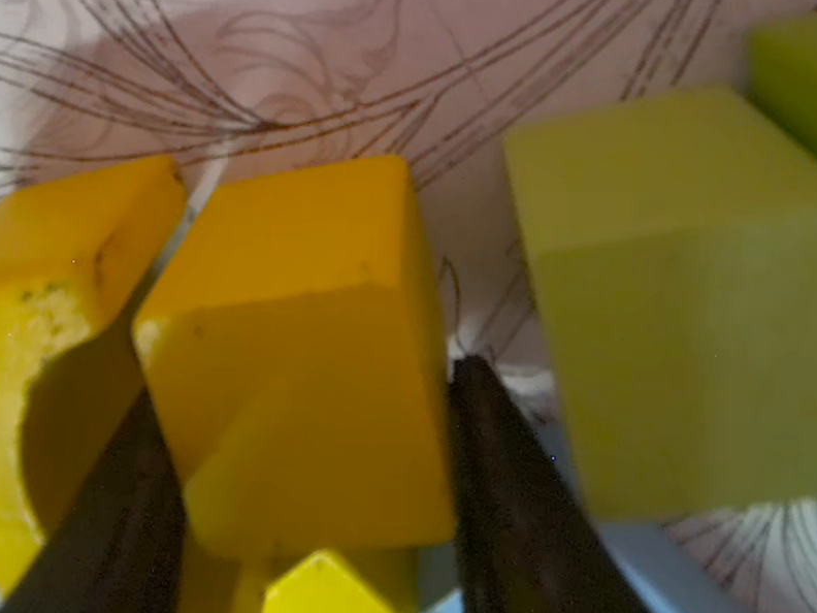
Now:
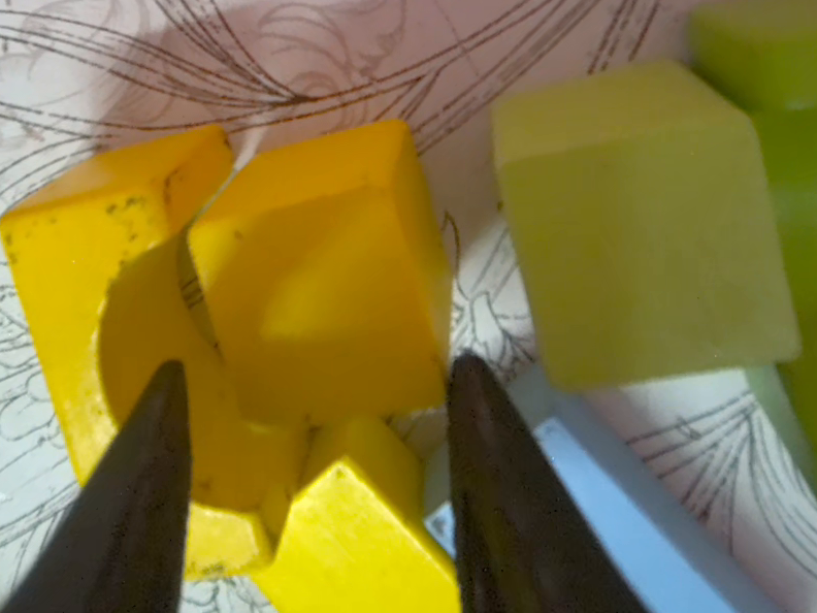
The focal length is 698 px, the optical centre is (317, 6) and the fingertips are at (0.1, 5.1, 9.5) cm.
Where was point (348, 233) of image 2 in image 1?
[337, 335]
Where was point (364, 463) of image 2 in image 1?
[350, 557]
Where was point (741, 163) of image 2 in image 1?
out of view
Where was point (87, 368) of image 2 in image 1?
[6, 480]
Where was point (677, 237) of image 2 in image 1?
[759, 348]
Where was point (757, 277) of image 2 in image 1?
out of view
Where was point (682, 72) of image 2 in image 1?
[742, 107]
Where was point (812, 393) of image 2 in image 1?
out of view
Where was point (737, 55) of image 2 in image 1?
out of view
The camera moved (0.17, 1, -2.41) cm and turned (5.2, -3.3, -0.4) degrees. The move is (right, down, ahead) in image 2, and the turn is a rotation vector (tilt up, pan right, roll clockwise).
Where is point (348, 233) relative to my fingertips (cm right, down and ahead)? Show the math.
In image 1: (337, 335)
Lens distortion: small
Without the rotation = (337, 335) rotated by (-5.2, 3.3, 0.4) degrees = (377, 418)
Parallax in y = 418 - 233 = 185 px
Pixels from centre = 418 - 6 = 412 px
Depth = (focal length × move down - pixels from centre × move ahead) / parallax = (698 × 1 - 412 × (-2.41)) / 185 = (698 - (-992.92)) / 185 = 1690.92 / 185 = 9.1 cm
Right of the camera ≈ 0.4 cm
Down from the camera ≈ 2.8 cm
From the fingertips = (right, down, depth) - fingertips = (0.4, 2.8, 9.1) - (0.1, 5.1, 9.5) = (0.3, -2.3, -0.4) cm
Between the fingers? no
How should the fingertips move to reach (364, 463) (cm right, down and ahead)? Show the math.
In image 1: (350, 557)
Lens distortion: small
Without the rotation = (350, 557) rotated by (-5.2, 3.3, 0.4) degrees = (390, 671)
Parallax in y = 671 - 463 = 208 px
Pixels from centre = 671 - 6 = 665 px
Depth = (focal length × move down - pixels from centre × move ahead) / parallax = (698 × 1 - 665 × (-2.41)) / 208 = (698 - (-1602.65)) / 208 = 2300.65 / 208 = 11.1 cm
Right of the camera ≈ 0.8 cm
Down from the camera ≈ 6.8 cm
From the fingertips = (right, down, depth) - fingertips = (0.8, 6.8, 11.1) - (0.1, 5.1, 9.5) = (0.7, 1.7, 1.6) cm
Between the fingers? no
